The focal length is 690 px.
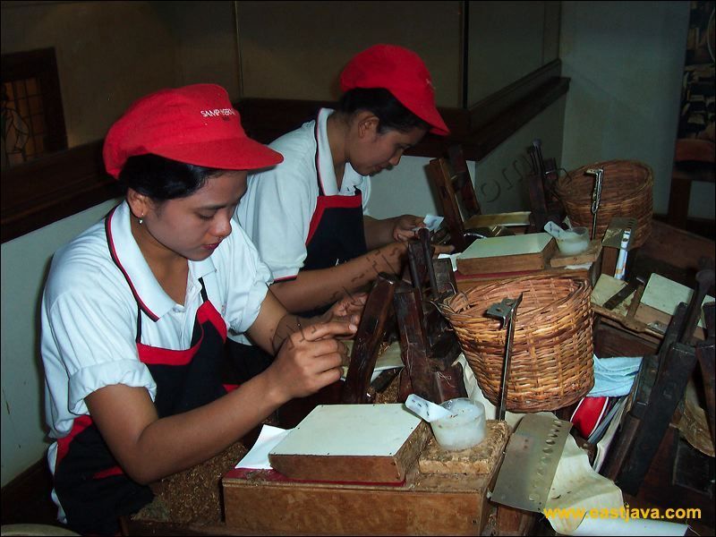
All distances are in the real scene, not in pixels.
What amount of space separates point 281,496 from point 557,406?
642mm

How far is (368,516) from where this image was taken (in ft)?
3.96

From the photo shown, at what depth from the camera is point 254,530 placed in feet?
4.01

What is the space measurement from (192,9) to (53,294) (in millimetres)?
4383

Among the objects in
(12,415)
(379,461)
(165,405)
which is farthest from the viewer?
(12,415)

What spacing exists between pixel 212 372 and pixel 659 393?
3.48 feet

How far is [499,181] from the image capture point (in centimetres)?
399

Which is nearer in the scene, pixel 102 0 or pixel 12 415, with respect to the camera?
pixel 12 415

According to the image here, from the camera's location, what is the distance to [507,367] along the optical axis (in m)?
1.43

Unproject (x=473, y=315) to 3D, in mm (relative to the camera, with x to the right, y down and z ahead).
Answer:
(245, 100, 1462)

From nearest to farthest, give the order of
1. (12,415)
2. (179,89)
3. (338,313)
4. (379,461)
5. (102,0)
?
(379,461) → (179,89) → (338,313) → (12,415) → (102,0)

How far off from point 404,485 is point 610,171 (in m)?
1.93

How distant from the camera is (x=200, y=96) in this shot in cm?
140

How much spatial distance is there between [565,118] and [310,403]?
4.68 m

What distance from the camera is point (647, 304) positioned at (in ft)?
6.10

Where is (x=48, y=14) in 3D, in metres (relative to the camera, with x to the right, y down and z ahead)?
(-1.78, -1.46, 3.94)

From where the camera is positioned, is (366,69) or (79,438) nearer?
(79,438)

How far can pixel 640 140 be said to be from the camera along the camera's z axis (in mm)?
5430

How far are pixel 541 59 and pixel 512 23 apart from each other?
17.7 inches

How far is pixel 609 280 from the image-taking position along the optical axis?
6.80 ft

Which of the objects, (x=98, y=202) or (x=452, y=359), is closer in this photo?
(x=452, y=359)

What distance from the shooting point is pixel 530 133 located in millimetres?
4660

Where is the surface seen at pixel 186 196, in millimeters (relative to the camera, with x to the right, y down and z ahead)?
(-362, -152, 1446)
